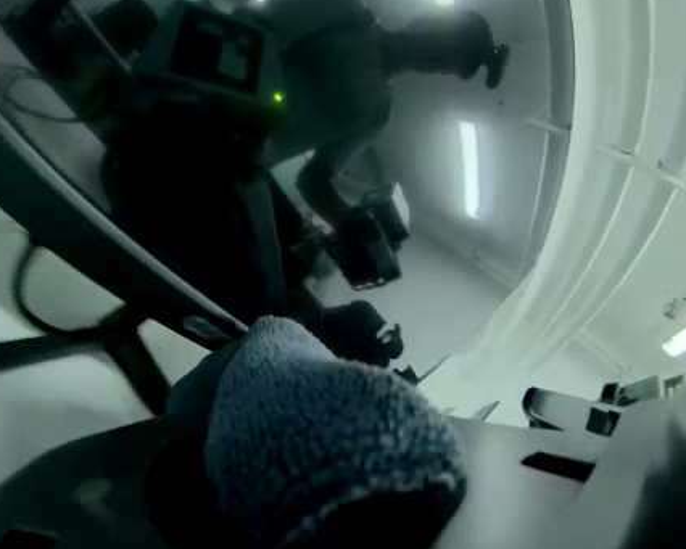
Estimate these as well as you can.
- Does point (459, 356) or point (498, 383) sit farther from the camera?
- Point (498, 383).
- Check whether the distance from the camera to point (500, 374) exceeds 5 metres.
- No.
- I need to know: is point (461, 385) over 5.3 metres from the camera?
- No.
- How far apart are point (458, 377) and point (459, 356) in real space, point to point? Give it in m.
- Around 0.90 metres.
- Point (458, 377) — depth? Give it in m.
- Around 2.66 metres.
